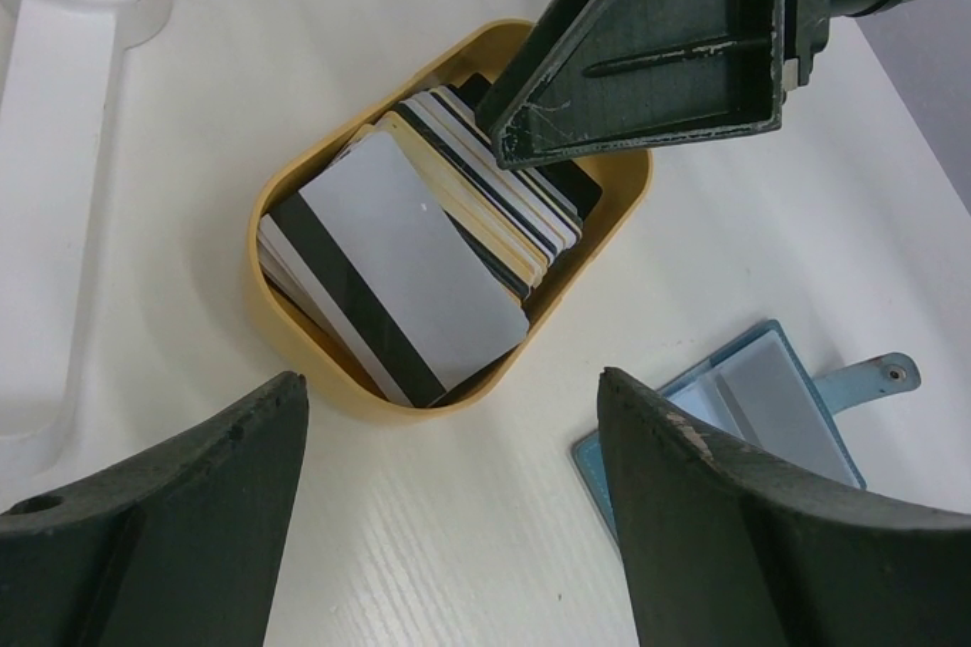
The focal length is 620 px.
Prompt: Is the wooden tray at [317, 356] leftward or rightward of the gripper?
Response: left

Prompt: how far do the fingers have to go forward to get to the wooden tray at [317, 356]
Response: 2.8cm

